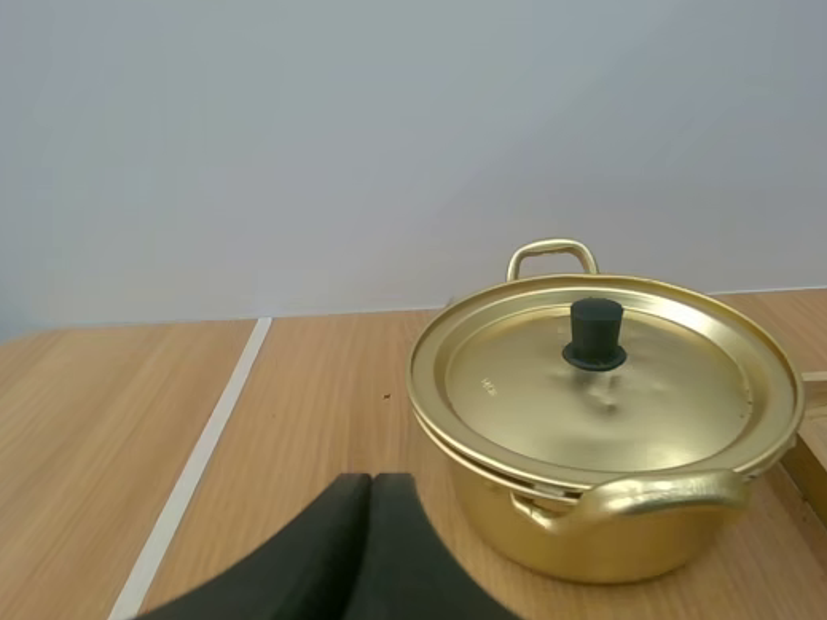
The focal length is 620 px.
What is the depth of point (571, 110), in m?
0.412
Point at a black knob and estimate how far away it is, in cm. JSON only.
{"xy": [596, 332], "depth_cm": 26.4}
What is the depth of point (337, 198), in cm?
44.7
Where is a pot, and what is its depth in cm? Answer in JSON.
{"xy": [606, 514], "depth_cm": 20.6}
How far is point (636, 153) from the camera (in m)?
0.428
